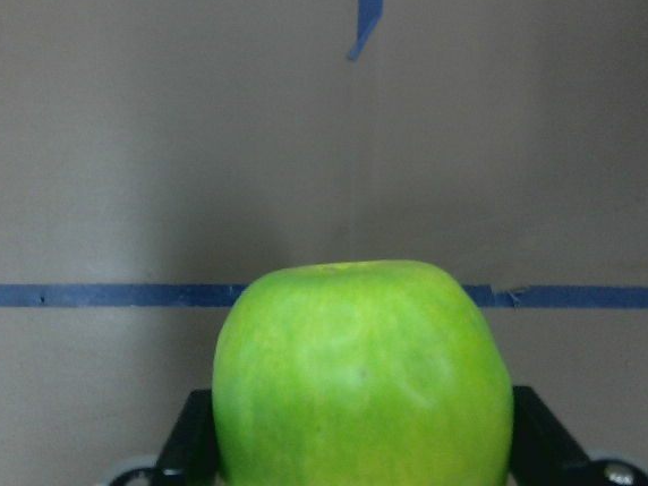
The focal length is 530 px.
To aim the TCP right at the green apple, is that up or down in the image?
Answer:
up
